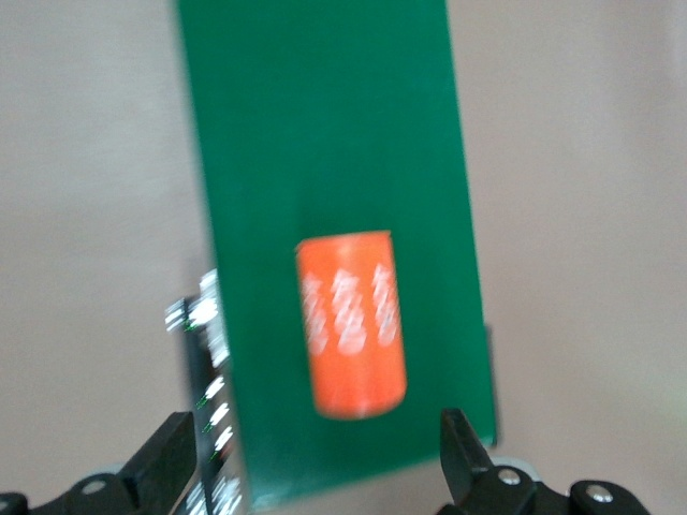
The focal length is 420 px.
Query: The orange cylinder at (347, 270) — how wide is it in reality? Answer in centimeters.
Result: 4.5
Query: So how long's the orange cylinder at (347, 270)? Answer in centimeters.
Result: 8.4
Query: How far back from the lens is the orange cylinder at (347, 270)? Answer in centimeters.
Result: 18.3
